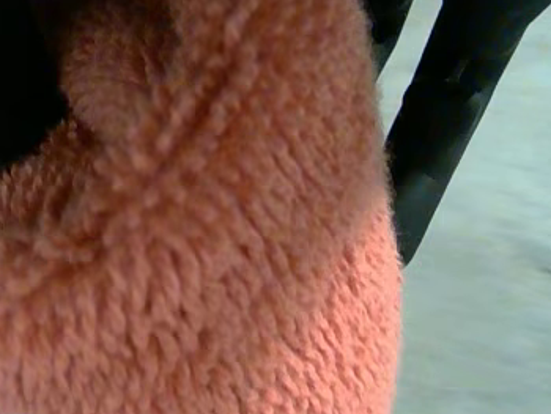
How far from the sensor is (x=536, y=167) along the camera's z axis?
57.3 centimetres

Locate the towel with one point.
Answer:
(164,356)

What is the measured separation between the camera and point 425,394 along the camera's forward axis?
19.33 inches

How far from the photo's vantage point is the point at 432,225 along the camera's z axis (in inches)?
21.51

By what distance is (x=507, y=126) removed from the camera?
58.8 centimetres

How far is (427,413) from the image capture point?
0.49m

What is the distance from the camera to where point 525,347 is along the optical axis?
51.0 centimetres

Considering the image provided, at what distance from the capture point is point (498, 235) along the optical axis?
547mm

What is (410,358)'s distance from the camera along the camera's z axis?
1.649ft
